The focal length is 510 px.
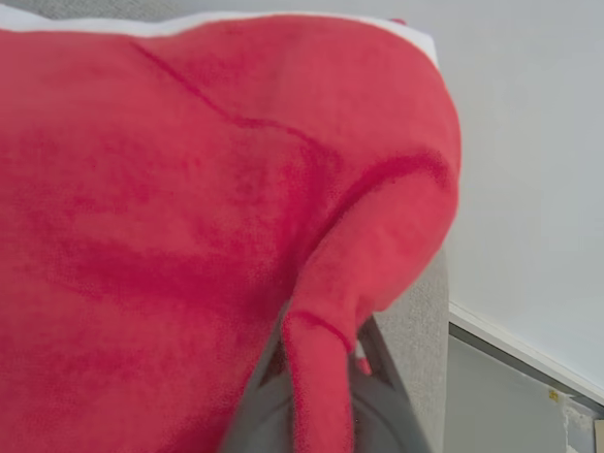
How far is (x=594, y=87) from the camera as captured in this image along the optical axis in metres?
0.370

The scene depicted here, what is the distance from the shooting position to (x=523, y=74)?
0.376m

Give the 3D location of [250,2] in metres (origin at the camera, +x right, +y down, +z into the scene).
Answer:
(-0.034, -0.154, 0.378)

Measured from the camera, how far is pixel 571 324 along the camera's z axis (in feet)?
2.028

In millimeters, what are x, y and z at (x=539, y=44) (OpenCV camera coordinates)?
(165, -126, 357)

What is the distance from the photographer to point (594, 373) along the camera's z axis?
0.715 m

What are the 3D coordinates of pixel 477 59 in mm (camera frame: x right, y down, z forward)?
(127, -120, 375)

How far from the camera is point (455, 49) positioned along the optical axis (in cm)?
37.2

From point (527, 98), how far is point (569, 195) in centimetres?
12.0

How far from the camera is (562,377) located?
747 millimetres

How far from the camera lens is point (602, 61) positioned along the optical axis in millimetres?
355

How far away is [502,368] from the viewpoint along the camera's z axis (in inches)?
30.08

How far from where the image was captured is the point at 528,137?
1.365ft
